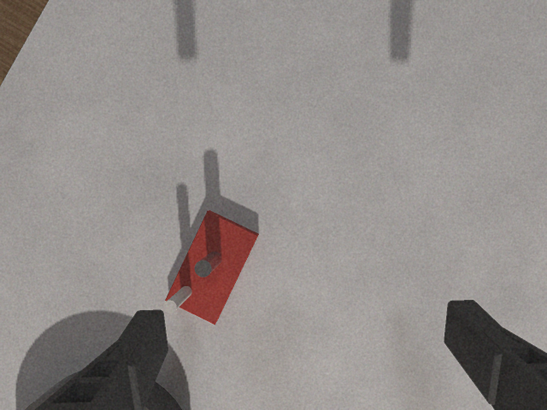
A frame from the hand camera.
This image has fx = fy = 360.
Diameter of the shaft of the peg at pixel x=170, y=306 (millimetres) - 7 mm
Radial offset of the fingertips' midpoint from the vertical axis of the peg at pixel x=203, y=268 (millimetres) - 53 mm
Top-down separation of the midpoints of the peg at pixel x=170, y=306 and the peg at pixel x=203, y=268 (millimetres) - 27 mm
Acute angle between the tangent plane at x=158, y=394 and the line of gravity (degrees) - 0 degrees
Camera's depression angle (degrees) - 87 degrees
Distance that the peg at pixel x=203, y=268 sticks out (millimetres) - 30 mm
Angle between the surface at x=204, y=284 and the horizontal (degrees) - 0 degrees
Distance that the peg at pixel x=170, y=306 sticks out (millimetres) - 31 mm
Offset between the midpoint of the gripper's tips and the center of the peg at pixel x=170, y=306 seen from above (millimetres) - 69 mm
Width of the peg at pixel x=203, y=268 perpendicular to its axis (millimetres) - 9 mm
